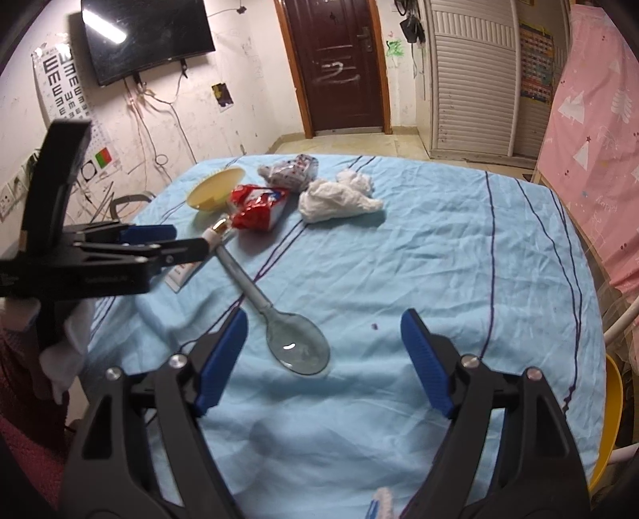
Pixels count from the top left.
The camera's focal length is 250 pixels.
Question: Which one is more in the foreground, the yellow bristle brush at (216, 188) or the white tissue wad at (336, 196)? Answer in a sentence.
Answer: Of the yellow bristle brush at (216, 188) and the white tissue wad at (336, 196), the camera is closer to the white tissue wad.

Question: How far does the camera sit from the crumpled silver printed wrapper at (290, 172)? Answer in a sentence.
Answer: The camera depth at the crumpled silver printed wrapper at (290, 172) is 23.7 cm.

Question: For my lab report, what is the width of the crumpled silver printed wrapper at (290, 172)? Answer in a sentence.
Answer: A gripper closing on the crumpled silver printed wrapper at (290, 172) needs an opening of about 5.6 cm.

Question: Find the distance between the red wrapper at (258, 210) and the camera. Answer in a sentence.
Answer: Seen from the camera, the red wrapper at (258, 210) lies at a depth of 20.6 cm.

